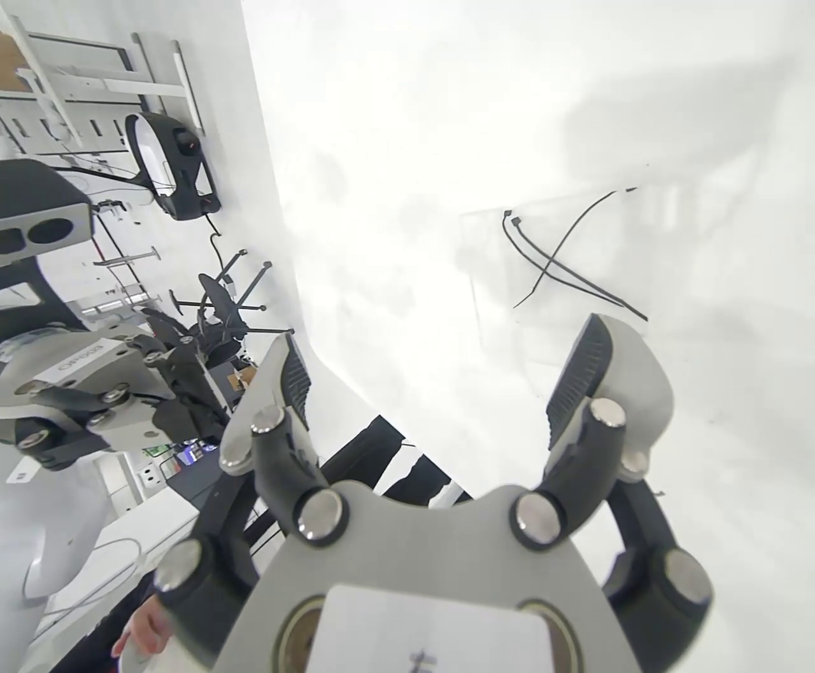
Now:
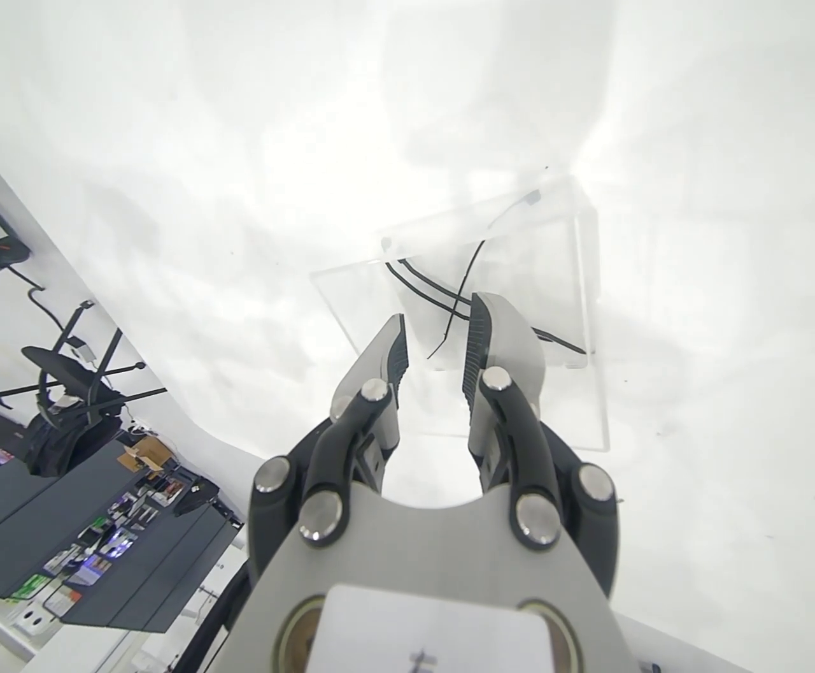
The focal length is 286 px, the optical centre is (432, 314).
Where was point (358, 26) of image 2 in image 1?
[533, 62]
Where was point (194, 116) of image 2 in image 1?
[404, 114]
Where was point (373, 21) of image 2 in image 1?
[544, 60]
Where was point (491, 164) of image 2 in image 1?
[604, 159]
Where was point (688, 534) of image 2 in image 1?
[725, 545]
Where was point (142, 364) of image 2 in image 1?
[265, 306]
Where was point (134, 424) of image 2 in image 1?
[244, 354]
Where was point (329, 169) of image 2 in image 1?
[482, 154]
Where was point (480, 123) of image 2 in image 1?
[603, 129]
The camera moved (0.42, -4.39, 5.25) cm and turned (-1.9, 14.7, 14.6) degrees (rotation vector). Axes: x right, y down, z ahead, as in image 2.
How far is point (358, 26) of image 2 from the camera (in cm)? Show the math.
Same point in image 1: (533, 62)
Lens distortion: small
With the camera's turn undone = (533, 62) rotated by (1.9, -14.7, -14.6) degrees = (392, 44)
Disparity in x = 392 − 358 = 34 px
Pixels from centre = 392 − 432 = -40 px
Depth = (focal length × move right − pixels from centre × move ahead) / disparity = (286 × 0.42 − (-40) × 5.25) / 34 = (120.12 − (-210)) / 34 = 330.12 / 34 = 9.7 cm
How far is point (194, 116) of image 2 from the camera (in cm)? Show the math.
Same point in image 1: (404, 114)
Lens distortion: small
With the camera's turn undone = (404, 114) rotated by (1.9, -14.7, -14.6) degrees = (267, 106)
Disparity in x = 267 − 194 = 73 px
Pixels from centre = 267 − 432 = -165 px
Depth = (focal length × move right − pixels from centre × move ahead) / disparity = (286 × 0.42 − (-165) × 5.25) / 73 = (120.12 − (-866.25)) / 73 = 986.37 / 73 = 13.5 cm
